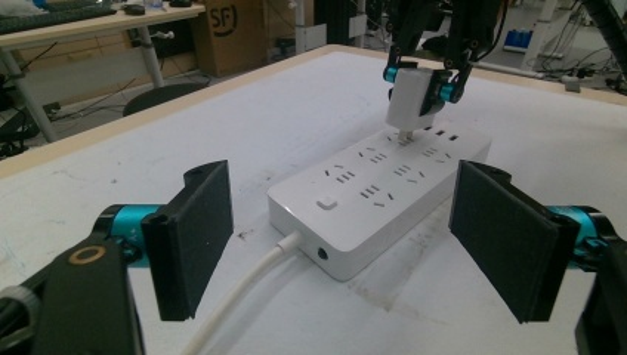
Would you say pixel [188, 73] or pixel [376, 85] is farther from the camera?
=> pixel [188, 73]
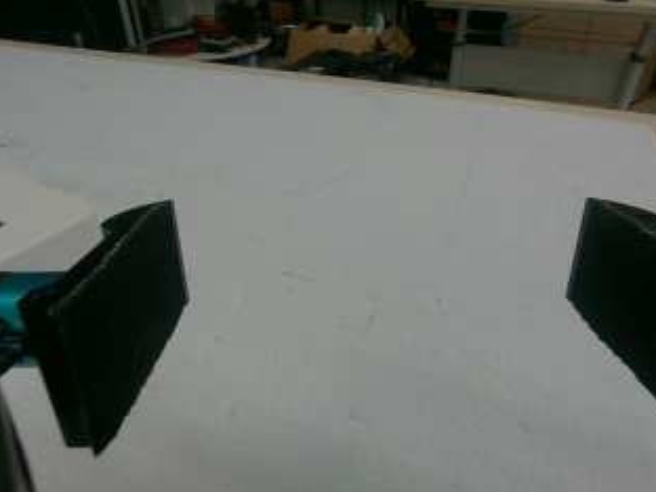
Would you say pixel [654, 324] or pixel [15, 57] is farther from the camera?
=> pixel [15, 57]
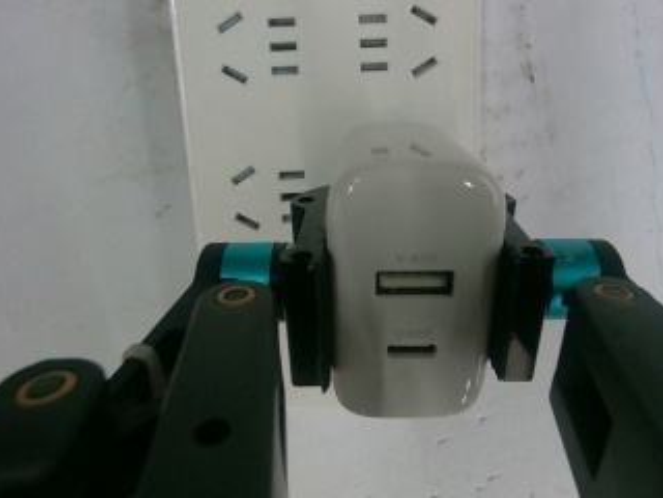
Would you say pixel [71, 100] or pixel [485, 204] is farther from the camera?
=> pixel [71, 100]
